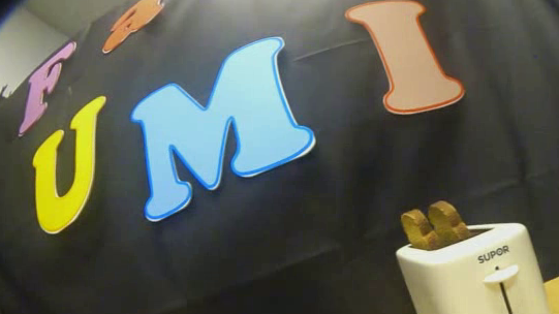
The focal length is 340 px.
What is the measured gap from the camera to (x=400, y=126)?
55.4 centimetres

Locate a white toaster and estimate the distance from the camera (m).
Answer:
(480,302), 0.220 m

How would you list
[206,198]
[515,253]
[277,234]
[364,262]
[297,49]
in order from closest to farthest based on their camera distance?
[515,253] < [364,262] < [277,234] < [206,198] < [297,49]

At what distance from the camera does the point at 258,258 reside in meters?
0.520

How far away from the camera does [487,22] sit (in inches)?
23.00

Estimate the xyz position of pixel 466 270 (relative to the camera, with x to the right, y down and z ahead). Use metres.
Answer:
(0.160, 0.108, 0.234)

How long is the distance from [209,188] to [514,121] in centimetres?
57.2

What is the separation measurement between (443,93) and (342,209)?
0.317 m

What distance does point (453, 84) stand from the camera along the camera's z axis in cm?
57.1

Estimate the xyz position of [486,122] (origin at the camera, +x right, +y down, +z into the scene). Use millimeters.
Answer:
(370, -95, 530)

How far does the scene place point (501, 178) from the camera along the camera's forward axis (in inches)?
19.21

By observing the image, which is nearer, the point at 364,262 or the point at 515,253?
the point at 515,253

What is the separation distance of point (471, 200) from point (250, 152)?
1.295 feet

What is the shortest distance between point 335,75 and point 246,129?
19.4cm

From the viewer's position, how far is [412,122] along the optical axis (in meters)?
0.553

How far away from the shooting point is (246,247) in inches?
20.82

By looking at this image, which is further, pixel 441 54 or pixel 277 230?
pixel 441 54

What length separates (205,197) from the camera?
0.569m
